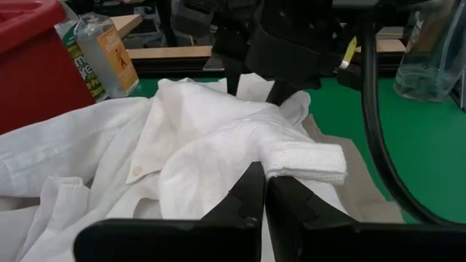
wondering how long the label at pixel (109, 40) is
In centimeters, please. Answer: 11.4 centimeters
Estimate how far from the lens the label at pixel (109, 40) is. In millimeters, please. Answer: 441 millimeters
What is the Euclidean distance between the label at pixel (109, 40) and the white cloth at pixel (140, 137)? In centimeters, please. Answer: 30.1 centimeters
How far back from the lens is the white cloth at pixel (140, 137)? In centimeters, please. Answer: 24.3 centimeters
